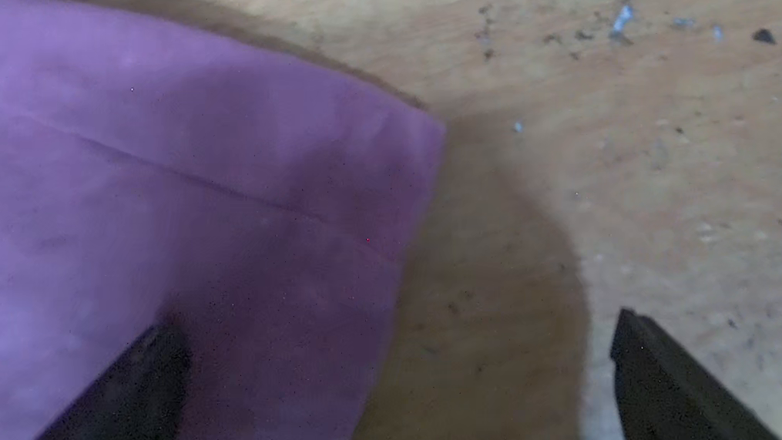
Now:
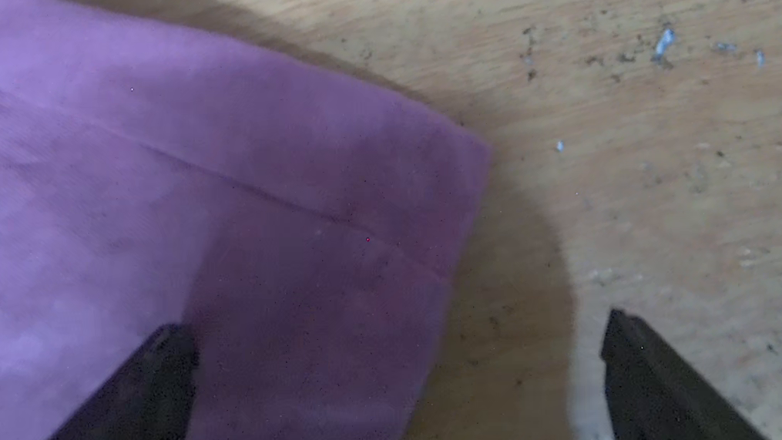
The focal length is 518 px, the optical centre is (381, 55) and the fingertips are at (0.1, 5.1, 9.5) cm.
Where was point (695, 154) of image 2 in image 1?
[654, 131]
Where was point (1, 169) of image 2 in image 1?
out of view
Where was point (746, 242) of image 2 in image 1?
[706, 218]
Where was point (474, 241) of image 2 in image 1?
[430, 226]
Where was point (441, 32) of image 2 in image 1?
[395, 13]
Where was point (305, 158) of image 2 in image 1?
[252, 145]
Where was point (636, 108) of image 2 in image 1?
[595, 85]
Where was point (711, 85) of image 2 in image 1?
[670, 60]
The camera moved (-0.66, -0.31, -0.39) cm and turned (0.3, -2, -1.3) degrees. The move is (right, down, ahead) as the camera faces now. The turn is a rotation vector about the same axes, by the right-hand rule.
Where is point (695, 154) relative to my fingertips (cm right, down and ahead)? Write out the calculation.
Same point in image 1: (654, 131)
Lens distortion: small
Without the rotation = (654, 131) rotated by (-0.3, 2, 1.3) degrees = (676, 142)
Parallax in x = 676 - 695 = -19 px
Pixels from centre = 676 - 381 = 295 px
Depth = (focal length * move right - pixels from centre * move ahead) / parallax = (518 * (-0.66) - 295 * (-0.39)) / (-19) = (-341.88 - (-115.05)) / (-19) = -226.83 / (-19) = 11.9 cm
Right of the camera: about 7.2 cm
Down from the camera: about 2.1 cm
Offset = (right, down, depth) - fingertips = (7.2, 2.1, 11.9) - (0.1, 5.1, 9.5) = (7.1, -3.0, 2.4) cm
Between the fingers? no
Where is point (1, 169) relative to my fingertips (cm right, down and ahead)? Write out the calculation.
Same point in image 1: out of view, so can't triangulate
Estimated depth: about 10.6 cm
Right of the camera = (x - centre x) * depth / focal length = (1 - 381) * 10.6 / 518 = -7.8 cm
Down from the camera = (y - centre y) * depth / focal length = (169 - 55) * 10.6 / 518 = 2.3 cm
Offset = (right, down, depth) - fingertips = (-7.8, 2.3, 10.6) - (0.1, 5.1, 9.5) = (-7.9, -2.8, 1.1) cm
Between the fingers? no
